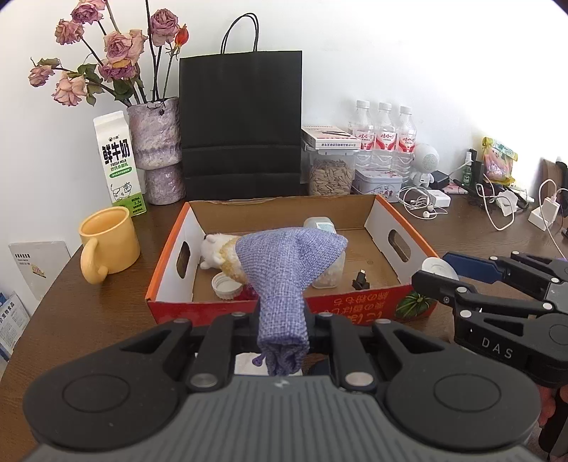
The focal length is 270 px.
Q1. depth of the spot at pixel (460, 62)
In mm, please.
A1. 514 mm

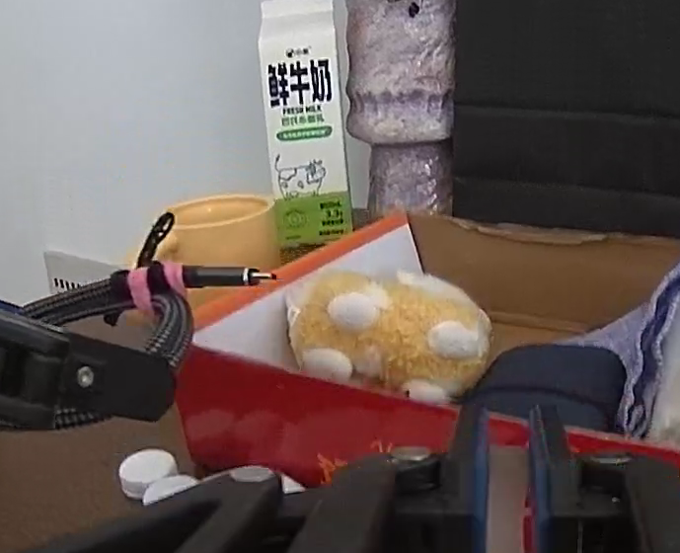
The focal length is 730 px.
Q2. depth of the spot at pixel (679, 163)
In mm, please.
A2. 516 mm

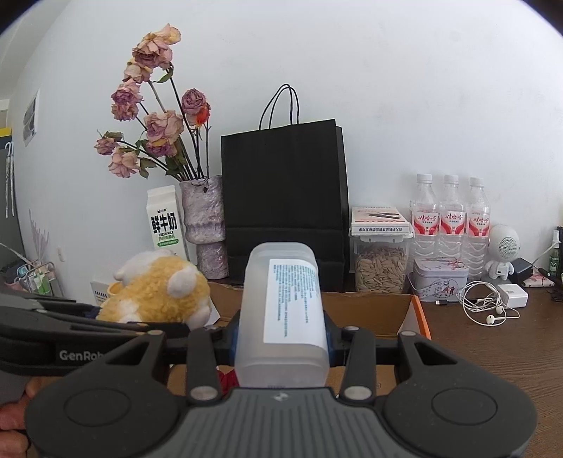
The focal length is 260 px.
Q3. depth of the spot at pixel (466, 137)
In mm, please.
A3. 416 mm

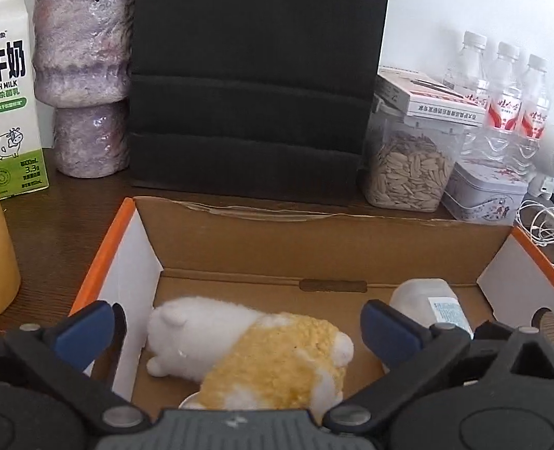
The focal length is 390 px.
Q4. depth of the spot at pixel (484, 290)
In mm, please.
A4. 321 mm

